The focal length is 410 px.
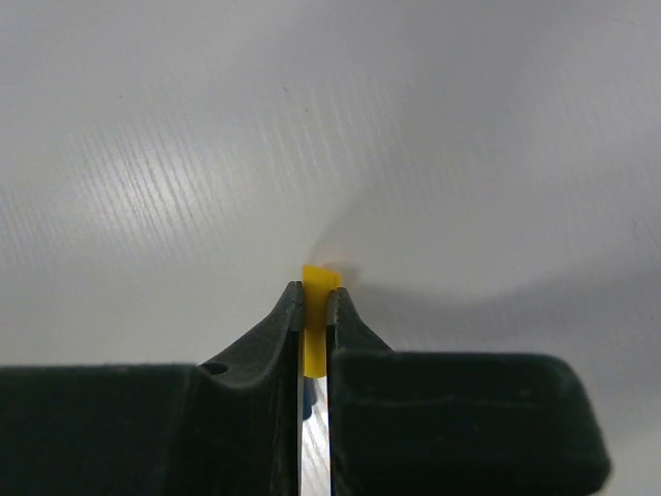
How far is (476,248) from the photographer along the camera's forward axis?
14.8 centimetres

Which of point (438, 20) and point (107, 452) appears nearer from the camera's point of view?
point (107, 452)

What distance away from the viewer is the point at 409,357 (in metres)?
0.035

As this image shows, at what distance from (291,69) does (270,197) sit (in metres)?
0.049

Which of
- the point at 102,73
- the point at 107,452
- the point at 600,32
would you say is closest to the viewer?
the point at 107,452

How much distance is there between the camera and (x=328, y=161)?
0.153 meters

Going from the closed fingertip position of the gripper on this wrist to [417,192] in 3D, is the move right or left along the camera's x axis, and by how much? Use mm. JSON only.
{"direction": "right", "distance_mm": 32}

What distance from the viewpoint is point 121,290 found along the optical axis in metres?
0.175

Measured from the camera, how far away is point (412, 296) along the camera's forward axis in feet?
0.506

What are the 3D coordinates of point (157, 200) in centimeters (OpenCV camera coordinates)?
(-7.5, -1.8, 16.7)

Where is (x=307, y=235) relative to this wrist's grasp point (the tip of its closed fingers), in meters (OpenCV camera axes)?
(-0.009, -0.021, 0.009)

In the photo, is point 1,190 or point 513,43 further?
point 1,190

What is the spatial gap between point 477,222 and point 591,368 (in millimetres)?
67

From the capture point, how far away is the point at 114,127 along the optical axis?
0.166m

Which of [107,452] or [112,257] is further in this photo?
[112,257]

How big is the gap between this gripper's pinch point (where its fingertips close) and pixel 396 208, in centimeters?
3.9

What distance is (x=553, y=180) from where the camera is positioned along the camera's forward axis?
141mm

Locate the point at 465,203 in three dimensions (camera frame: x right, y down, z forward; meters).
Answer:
(0.046, -0.015, 0.147)

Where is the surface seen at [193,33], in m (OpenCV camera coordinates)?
(-0.056, -0.082, 0.156)

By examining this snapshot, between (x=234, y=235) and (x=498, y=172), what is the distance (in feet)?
0.337

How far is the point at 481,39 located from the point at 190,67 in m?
0.109

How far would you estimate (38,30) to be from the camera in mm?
167

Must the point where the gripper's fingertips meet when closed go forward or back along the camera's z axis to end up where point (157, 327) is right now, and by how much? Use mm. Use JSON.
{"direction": "forward", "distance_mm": 24}

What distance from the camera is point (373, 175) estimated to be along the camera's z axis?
0.151 metres

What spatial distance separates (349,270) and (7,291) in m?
0.159

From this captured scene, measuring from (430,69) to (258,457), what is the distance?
0.133 metres

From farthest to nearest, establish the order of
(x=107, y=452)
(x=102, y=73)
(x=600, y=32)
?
(x=102, y=73)
(x=600, y=32)
(x=107, y=452)
